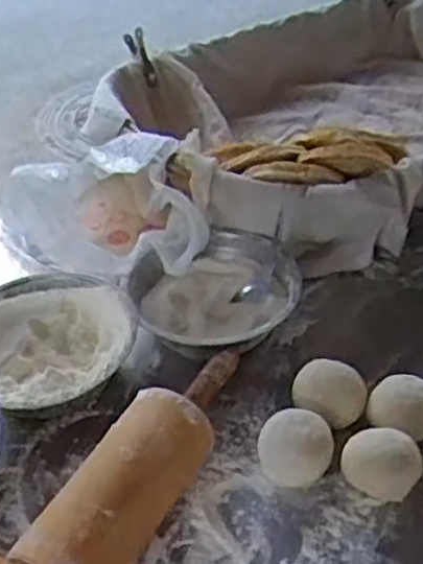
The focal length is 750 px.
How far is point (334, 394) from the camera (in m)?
0.710
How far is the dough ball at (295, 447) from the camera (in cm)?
69.0
